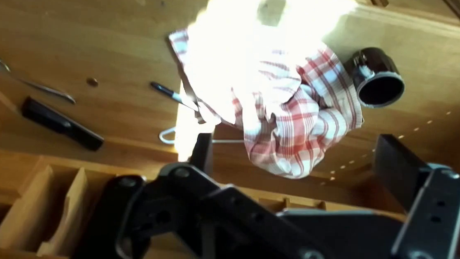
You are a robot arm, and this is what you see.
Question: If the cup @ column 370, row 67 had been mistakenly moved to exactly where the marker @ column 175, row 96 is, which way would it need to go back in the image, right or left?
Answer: right

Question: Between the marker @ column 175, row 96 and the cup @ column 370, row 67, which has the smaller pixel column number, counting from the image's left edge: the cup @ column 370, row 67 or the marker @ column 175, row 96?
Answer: the marker

